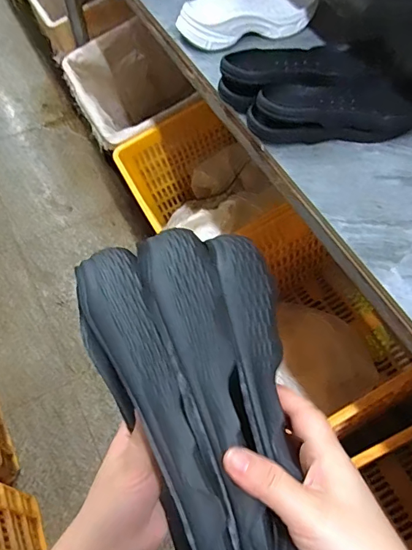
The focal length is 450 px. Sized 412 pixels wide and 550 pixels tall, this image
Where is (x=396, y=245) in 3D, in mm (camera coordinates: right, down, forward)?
(237, -36, 557)

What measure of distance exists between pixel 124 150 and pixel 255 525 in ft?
3.912

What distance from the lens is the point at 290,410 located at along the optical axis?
29.0 cm

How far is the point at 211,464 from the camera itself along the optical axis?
253 millimetres

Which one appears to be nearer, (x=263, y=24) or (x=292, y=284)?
(x=263, y=24)

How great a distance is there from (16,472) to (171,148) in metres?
1.063

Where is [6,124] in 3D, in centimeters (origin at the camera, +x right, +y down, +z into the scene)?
(-93.2, -69.7, 215.6)

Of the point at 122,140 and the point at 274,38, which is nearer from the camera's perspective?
the point at 274,38

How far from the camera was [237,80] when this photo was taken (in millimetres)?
655

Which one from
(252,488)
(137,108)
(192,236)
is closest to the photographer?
(252,488)

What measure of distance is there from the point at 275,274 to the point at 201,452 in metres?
1.030

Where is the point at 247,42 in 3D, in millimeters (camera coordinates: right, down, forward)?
(72, -395, 792)

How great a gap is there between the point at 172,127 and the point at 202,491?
126.0 cm

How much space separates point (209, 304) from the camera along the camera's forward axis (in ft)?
0.925

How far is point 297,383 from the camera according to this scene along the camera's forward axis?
4.054 feet

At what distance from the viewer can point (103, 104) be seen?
5.519 feet

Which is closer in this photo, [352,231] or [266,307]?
[266,307]

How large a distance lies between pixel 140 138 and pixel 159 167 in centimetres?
16.5

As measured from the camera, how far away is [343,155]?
2.115 ft

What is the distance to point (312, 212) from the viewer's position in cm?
60.5

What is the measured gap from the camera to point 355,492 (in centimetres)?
24.1

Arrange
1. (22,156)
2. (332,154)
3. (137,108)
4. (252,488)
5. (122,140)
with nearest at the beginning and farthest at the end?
(252,488)
(332,154)
(122,140)
(137,108)
(22,156)

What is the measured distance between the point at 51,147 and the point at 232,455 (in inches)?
82.34
